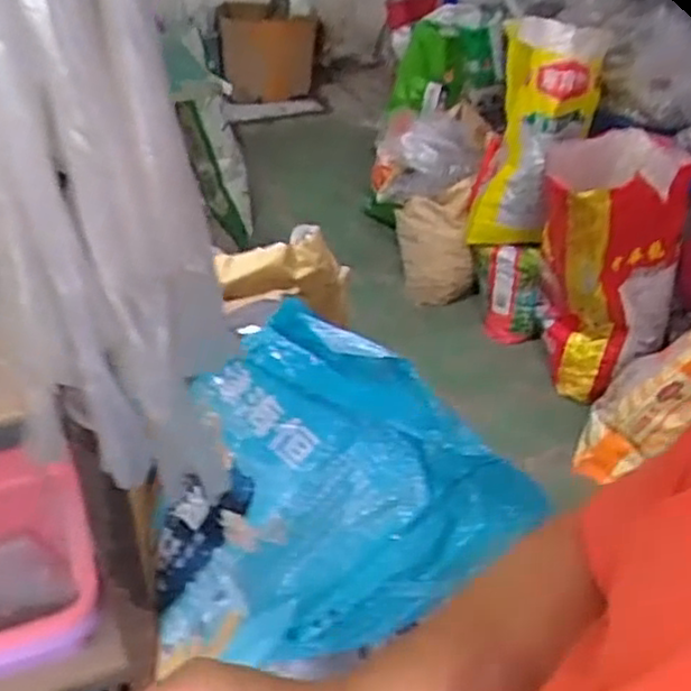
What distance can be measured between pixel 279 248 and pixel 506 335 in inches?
39.30

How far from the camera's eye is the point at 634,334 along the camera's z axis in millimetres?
1674

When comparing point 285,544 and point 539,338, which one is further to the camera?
point 539,338

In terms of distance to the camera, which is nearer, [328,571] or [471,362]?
[328,571]

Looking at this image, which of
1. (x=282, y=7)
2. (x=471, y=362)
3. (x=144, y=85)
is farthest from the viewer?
(x=282, y=7)

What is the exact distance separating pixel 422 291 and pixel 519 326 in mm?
260

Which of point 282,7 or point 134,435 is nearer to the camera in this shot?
point 134,435

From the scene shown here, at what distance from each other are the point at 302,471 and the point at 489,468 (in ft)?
0.606

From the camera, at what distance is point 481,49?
5.864 feet

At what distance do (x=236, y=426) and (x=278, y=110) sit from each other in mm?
1985

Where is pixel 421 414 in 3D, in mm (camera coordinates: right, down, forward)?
(73, 67, 768)

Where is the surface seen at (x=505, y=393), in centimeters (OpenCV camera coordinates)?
(37.3, 11.1, 184.8)

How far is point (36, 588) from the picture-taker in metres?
0.816

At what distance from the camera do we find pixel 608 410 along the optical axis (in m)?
1.605

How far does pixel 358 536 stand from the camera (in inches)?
31.14

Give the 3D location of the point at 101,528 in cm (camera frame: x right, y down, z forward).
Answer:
(-20.9, 15.7, 67.8)

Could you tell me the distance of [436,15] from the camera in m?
1.747

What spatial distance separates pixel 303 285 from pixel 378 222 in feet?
3.484

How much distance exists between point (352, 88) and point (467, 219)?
92.4 cm

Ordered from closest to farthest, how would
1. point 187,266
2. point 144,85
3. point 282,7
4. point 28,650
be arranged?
point 144,85, point 187,266, point 28,650, point 282,7

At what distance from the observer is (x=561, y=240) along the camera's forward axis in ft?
5.364

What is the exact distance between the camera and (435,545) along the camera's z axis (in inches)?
30.19

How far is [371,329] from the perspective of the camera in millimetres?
2168
